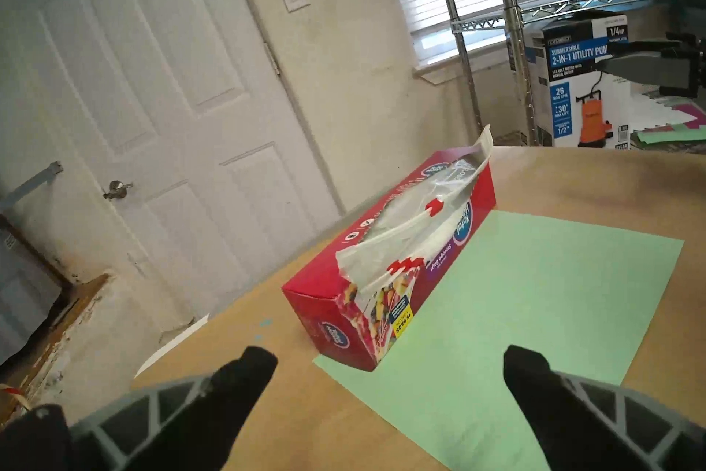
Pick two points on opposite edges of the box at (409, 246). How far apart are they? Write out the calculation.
Physical size ≈ 9.6 cm
Endpoints: (372, 206), (440, 280)
Size in the image = √((440 − 372)² + (280 − 206)²) = 100 px
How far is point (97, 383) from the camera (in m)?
1.11
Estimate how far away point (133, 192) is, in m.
1.24
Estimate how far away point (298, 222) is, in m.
1.37
